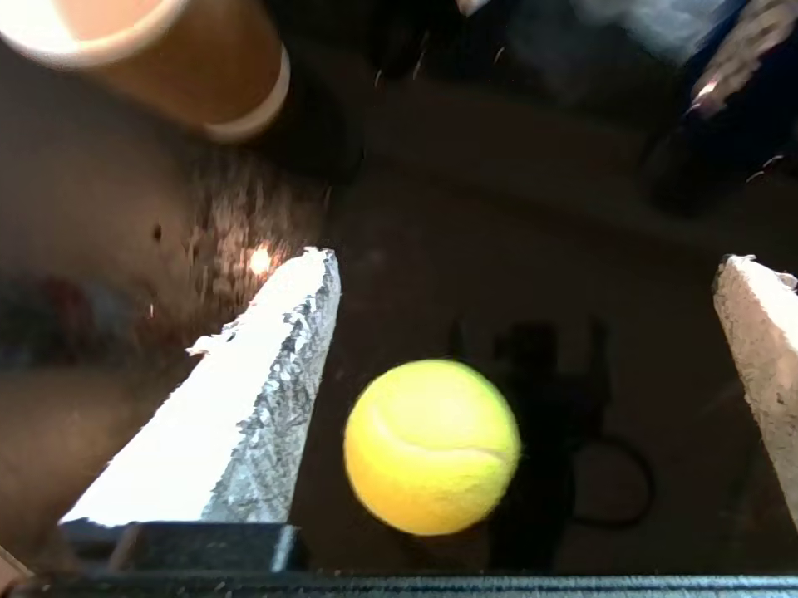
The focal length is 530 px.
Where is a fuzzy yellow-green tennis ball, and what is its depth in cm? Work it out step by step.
Position in the image: (430, 438)
Opposite edges: (391, 525), (470, 368)
Span in the image = √((470 − 391)² + (525 − 368)²) = 176 px
Real span ≈ 6.5 cm
Distance from the camera = focal length × real span / span in the image = 530 × 6.5 / 176 = 19.6 cm
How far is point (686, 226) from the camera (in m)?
0.26
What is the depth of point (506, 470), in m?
0.20
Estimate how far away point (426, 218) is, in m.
0.27
